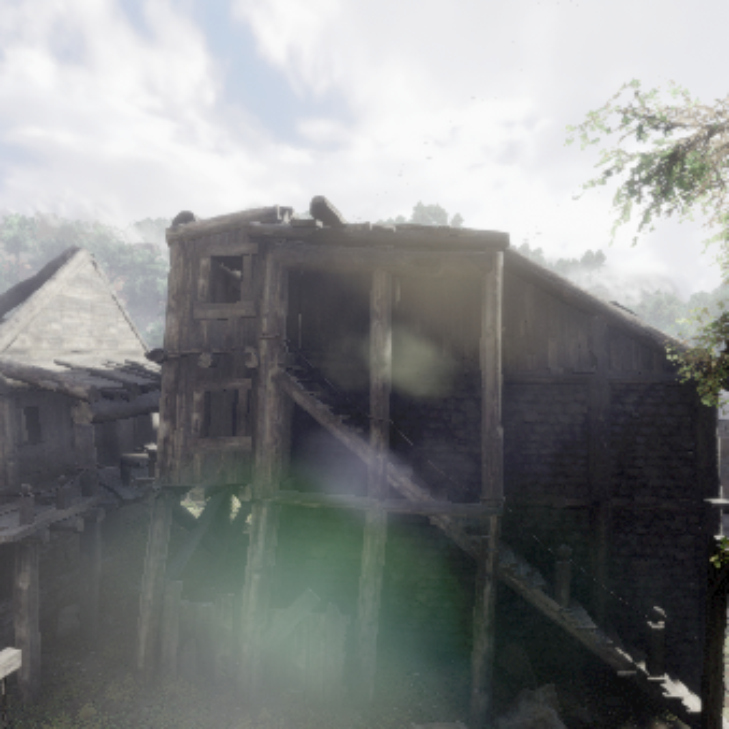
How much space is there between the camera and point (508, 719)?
13127 mm

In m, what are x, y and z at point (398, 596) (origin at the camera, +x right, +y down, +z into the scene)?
(0.84, 5.52, 15.85)

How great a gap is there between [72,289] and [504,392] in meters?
12.4

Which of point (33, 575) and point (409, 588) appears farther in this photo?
point (409, 588)

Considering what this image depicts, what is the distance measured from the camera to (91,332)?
20.9m

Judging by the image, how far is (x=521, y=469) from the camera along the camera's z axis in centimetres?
1579

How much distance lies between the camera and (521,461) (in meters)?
15.8

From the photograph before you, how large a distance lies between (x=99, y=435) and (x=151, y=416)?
415 cm

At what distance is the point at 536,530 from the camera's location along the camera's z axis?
15.6m

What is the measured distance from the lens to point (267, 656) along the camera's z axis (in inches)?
551

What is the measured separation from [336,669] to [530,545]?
17.2 ft

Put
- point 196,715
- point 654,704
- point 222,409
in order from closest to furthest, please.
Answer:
point 196,715 < point 654,704 < point 222,409

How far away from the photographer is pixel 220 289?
57.3 feet

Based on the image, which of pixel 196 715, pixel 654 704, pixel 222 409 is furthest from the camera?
pixel 222 409

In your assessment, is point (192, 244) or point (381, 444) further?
point (192, 244)

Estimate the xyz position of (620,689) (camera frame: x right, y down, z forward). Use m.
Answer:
(5.85, 7.44, 15.00)

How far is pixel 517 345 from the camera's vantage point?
16.0 m

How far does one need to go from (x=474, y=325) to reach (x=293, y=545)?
6733 millimetres

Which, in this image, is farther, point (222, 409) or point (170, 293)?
point (222, 409)

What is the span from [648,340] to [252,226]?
913 cm

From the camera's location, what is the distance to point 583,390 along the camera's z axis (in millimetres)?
15786

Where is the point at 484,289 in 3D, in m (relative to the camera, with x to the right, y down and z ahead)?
(2.47, -1.47, 14.04)

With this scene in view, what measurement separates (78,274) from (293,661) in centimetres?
1254
